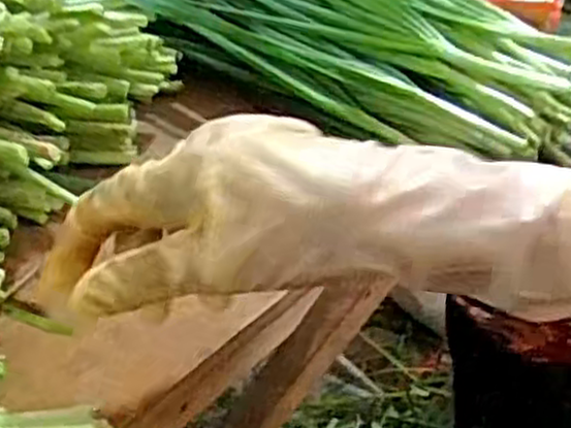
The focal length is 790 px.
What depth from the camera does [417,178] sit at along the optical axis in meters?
0.278

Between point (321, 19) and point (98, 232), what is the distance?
0.247 meters

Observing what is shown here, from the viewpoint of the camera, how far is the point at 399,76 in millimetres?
452

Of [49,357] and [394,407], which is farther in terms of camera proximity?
[394,407]

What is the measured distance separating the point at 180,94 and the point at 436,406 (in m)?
0.505

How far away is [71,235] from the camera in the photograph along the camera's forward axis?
30.5 centimetres

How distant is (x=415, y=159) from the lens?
28.9 cm

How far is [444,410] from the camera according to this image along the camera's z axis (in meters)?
0.859

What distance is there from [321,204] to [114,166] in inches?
8.88

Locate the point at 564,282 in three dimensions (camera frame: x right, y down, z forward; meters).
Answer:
(0.102, 0.025, 0.290)

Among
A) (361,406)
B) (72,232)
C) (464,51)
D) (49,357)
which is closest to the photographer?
(72,232)

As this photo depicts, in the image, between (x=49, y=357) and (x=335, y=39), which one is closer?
(x=49, y=357)

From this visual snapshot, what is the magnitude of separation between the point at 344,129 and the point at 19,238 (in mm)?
192

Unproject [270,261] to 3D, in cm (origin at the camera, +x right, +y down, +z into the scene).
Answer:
(-0.5, 1.6, 26.9)

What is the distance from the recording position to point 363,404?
33.19 inches

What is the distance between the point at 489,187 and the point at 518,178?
19 mm

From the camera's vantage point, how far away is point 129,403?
34.3cm

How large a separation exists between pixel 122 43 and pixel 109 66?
0.016 metres

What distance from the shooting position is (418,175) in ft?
0.917

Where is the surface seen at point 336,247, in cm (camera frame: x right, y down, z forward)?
(1.7, 1.1, 26.7)

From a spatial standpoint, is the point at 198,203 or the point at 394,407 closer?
the point at 198,203

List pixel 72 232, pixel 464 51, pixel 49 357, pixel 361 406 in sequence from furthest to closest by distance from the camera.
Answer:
1. pixel 361 406
2. pixel 464 51
3. pixel 49 357
4. pixel 72 232

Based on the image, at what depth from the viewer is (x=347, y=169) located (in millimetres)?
278
